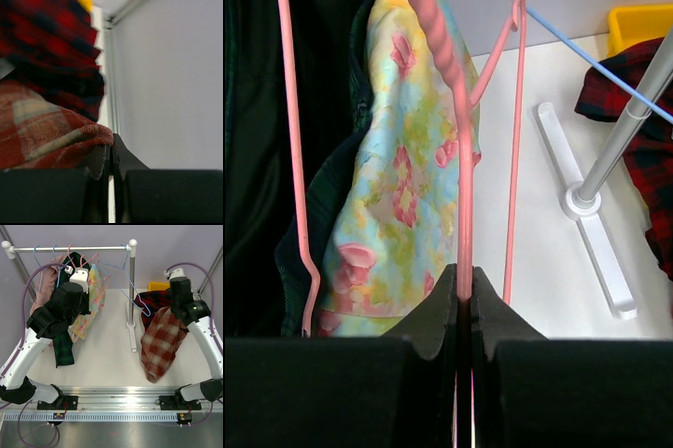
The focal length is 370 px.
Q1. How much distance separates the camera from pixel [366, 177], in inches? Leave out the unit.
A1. 10.0

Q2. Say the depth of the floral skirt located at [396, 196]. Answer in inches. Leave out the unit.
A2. 11.2

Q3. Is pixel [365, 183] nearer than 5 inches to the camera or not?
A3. No.

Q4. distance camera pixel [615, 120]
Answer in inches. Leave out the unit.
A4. 21.4

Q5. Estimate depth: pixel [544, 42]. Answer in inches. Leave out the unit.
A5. 26.6

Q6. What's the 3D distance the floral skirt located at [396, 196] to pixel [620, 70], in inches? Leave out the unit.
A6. 17.2

